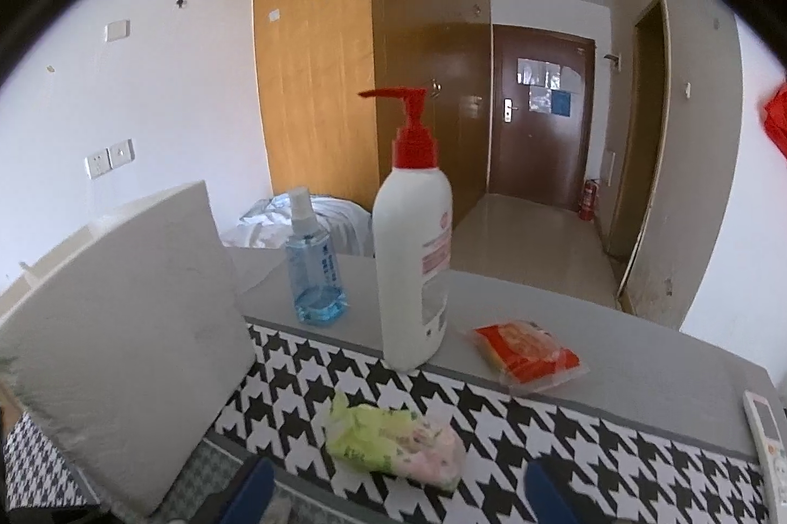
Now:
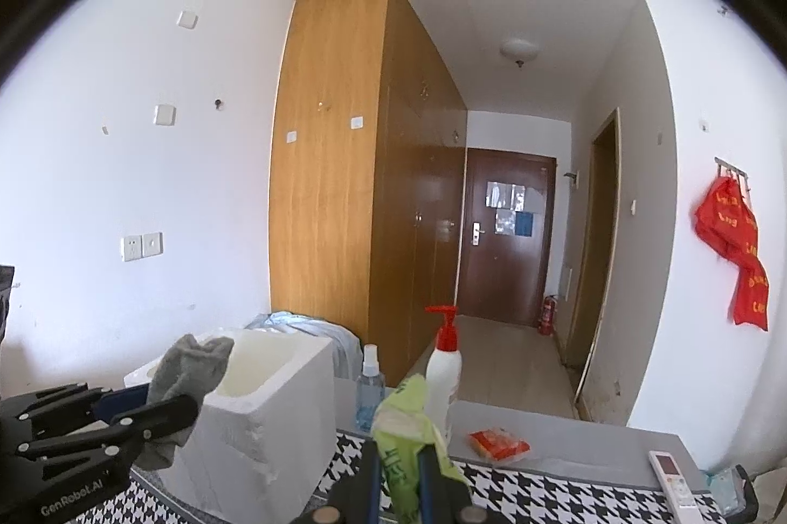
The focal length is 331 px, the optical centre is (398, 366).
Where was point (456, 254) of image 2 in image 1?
[487, 131]
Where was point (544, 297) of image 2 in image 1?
[585, 180]
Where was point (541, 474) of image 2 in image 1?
[595, 413]
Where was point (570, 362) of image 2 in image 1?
[613, 251]
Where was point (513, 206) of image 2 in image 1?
[548, 84]
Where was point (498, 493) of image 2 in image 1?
[516, 449]
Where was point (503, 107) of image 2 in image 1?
out of view
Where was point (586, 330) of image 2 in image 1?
[631, 220]
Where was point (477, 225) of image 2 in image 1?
[509, 101]
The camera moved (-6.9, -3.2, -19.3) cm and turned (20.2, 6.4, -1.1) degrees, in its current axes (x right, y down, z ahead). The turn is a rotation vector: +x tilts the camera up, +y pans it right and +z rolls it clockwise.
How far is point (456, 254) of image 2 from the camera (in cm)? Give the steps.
Same point in image 1: (487, 131)
Lens distortion: too large to triangulate
Estimated depth ≈ 351.9 cm
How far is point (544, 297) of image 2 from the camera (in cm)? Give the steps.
Same point in image 1: (585, 180)
Lens distortion: too large to triangulate
Estimated depth ≈ 348.7 cm
